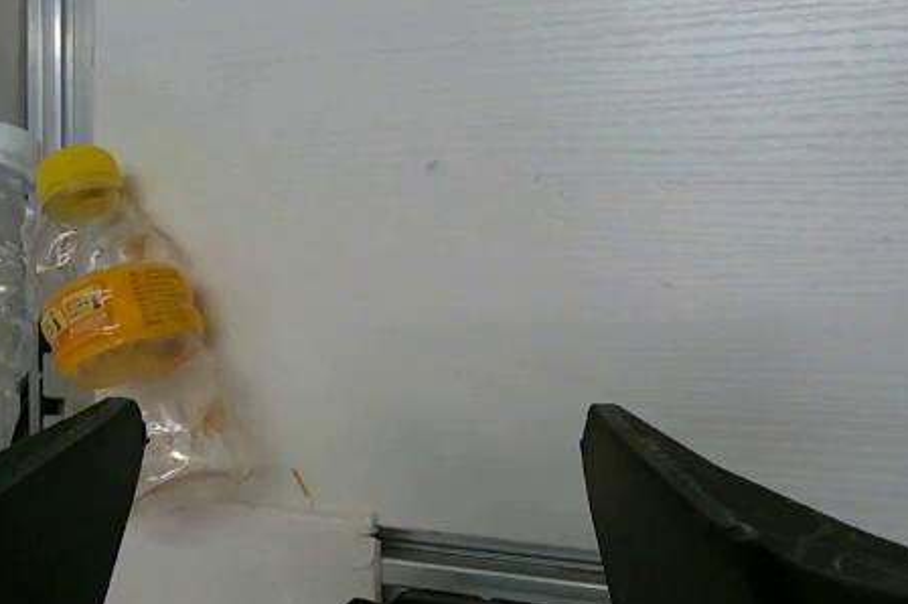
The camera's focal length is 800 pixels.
1. From the wrist camera's view, on which side of the gripper, right or left, could another object sit without sharing the metal rail at (57, 19)'s side?
Right
2. Which half, bottom or top, does the metal rail at (57, 19) occupy after the frame is given a three-quarter turn clockwise?
Bottom
